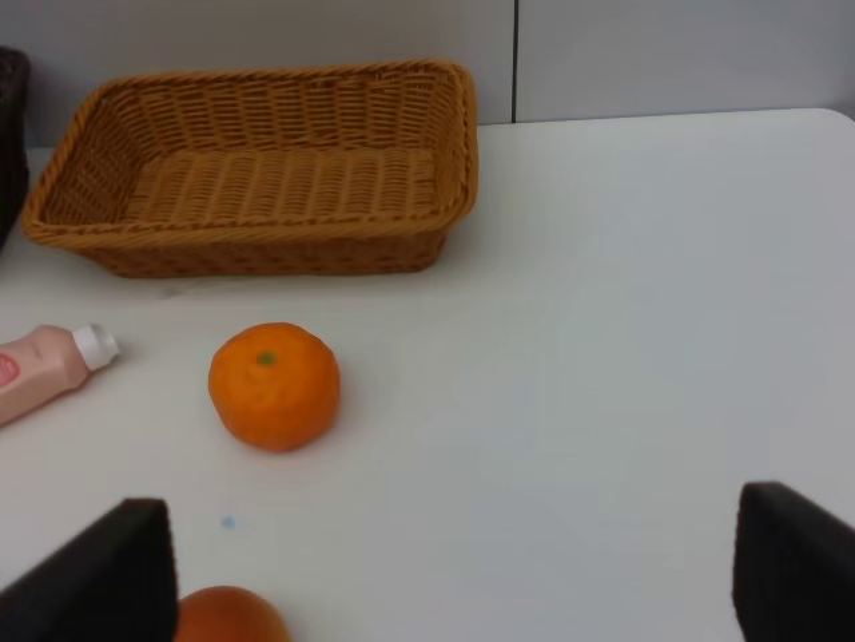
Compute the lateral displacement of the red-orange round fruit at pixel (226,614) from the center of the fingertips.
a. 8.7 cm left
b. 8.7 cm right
a. 8.7 cm left

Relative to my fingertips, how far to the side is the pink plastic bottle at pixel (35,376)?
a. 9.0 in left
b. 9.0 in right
a. 9.0 in left

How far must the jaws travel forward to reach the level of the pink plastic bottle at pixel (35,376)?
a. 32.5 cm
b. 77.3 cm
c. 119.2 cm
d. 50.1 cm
a. 32.5 cm

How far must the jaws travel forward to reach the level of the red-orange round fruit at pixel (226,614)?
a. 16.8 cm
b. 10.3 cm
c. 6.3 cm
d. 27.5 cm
a. 16.8 cm

